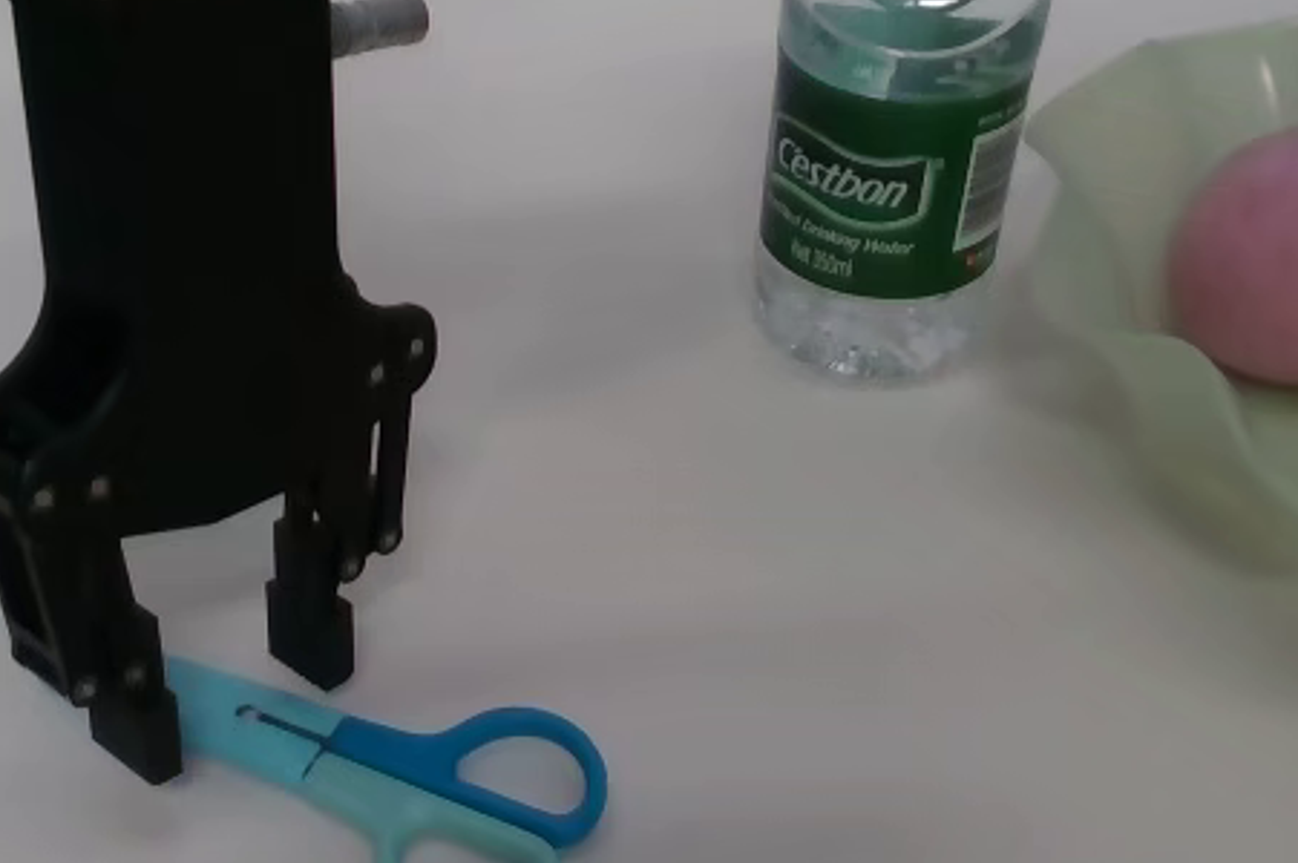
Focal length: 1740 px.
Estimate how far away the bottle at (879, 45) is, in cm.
38.6
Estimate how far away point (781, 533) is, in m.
0.403
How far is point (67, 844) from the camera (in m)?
0.334
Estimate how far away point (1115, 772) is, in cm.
35.0
